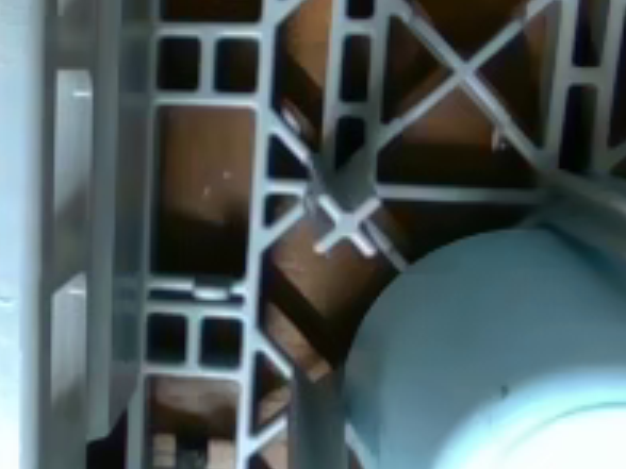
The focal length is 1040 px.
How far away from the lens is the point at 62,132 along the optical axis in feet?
0.586

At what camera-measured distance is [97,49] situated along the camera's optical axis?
0.199 m

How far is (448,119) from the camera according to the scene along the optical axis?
10.14 inches

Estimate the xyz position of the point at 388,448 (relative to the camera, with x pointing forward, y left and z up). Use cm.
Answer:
(19.8, -1.3, -4.0)

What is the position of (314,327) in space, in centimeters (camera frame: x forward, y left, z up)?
(27.3, 0.1, -2.4)

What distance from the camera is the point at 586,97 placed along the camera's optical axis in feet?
0.833

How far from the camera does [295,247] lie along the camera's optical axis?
268mm

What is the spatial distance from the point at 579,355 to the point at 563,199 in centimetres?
7.4

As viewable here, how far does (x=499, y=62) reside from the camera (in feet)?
0.835

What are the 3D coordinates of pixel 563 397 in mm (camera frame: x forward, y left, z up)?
(167, -37, -25)

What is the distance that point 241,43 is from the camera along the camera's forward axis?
254 mm

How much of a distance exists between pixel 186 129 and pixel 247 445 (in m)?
0.082

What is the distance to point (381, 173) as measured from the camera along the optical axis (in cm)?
25.9

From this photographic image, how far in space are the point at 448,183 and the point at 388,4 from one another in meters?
0.044

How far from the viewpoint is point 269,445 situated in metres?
0.276
